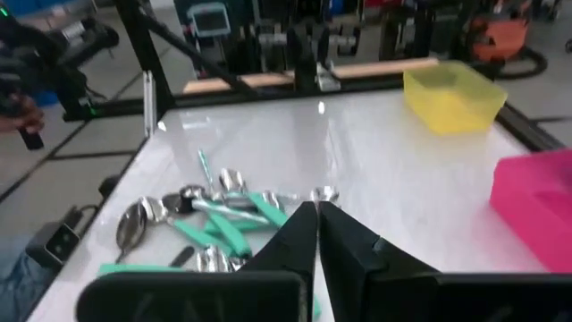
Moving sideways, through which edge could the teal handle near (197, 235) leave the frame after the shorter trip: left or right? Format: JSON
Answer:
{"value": "left"}
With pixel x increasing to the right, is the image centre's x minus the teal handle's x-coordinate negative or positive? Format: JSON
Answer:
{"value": "positive"}
